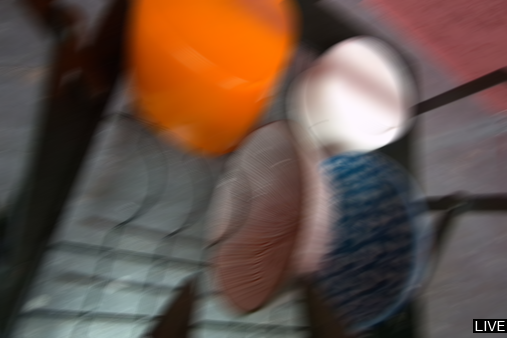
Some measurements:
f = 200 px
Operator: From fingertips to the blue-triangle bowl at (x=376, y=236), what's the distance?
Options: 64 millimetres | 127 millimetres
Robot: 127 millimetres
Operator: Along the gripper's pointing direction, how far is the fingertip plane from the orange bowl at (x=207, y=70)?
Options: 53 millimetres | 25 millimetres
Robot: 53 millimetres
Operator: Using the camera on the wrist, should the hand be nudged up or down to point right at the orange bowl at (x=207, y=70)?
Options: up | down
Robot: up
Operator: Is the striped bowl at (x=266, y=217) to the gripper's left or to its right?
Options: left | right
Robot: right
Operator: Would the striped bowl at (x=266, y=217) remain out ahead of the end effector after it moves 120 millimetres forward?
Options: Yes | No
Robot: No
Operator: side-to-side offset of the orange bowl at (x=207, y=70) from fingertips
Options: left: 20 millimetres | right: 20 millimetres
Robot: left: 20 millimetres
